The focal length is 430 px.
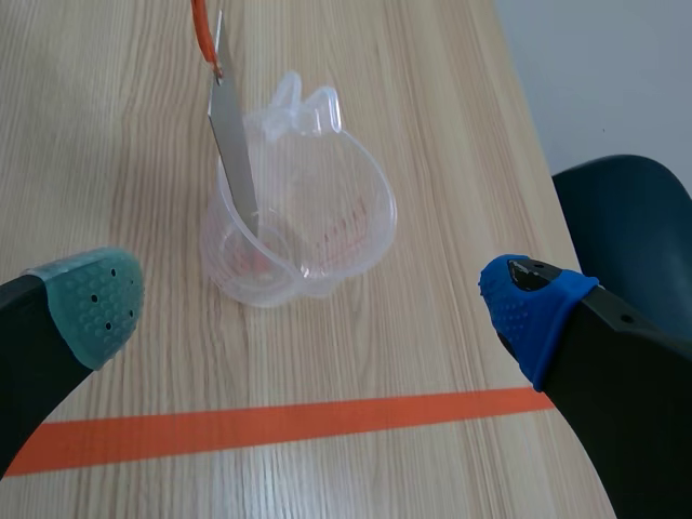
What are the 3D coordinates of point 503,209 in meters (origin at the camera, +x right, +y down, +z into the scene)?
(0.158, -0.051, 0.444)

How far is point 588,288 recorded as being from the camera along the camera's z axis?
8.5 centimetres

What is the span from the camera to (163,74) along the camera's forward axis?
0.289m

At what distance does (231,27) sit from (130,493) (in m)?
0.328

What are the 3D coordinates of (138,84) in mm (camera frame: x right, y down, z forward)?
(-141, -114, 276)

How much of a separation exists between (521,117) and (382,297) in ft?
1.215

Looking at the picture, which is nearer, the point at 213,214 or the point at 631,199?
the point at 213,214

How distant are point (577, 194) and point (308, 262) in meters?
0.473

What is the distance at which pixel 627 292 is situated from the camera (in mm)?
538

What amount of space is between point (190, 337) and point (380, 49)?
34.9 centimetres

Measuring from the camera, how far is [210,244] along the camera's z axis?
26.0cm

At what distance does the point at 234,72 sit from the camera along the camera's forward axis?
0.321 m

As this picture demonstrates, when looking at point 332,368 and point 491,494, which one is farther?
point 491,494

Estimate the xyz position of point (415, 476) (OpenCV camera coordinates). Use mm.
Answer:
(41, 144, 275)

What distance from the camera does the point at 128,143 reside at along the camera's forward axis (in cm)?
25.7

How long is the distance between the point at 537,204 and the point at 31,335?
0.495 metres

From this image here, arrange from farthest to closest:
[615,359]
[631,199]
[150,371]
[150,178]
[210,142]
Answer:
[631,199]
[210,142]
[150,178]
[150,371]
[615,359]

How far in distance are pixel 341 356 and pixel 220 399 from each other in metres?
0.082

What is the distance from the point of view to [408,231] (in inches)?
14.03

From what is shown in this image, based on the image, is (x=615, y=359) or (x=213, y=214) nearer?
(x=615, y=359)

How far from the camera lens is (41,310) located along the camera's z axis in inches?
3.21

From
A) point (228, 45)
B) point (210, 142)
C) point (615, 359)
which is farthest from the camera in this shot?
point (228, 45)

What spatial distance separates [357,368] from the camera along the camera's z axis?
28.3 centimetres
